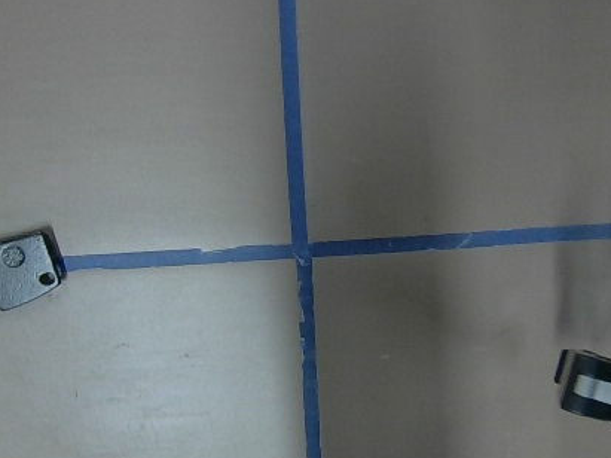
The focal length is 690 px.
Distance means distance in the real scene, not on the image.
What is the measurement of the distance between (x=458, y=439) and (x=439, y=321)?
0.277ft

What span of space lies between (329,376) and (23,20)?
0.933 feet

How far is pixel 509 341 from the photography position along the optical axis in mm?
449

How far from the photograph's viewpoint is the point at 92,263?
1.417 ft

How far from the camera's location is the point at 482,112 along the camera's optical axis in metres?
0.428

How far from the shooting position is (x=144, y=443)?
1.474 feet

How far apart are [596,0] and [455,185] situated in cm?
13.6

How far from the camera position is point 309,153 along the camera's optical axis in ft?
1.402

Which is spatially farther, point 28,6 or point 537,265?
point 537,265

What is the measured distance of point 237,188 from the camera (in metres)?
0.429

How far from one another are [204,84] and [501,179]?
0.629ft

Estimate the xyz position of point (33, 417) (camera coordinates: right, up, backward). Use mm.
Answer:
(-178, -123, -444)

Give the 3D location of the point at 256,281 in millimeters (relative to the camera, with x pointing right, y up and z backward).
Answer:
(-31, -34, -437)

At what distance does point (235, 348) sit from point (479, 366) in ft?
0.529

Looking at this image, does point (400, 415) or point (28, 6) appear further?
point (400, 415)

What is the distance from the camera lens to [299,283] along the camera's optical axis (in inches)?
17.26

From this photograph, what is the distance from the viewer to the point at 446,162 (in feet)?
1.417

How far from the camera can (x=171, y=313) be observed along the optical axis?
1.437 ft

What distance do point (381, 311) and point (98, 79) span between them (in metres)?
0.224

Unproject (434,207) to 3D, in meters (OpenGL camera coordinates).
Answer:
(0.081, 0.013, -0.435)
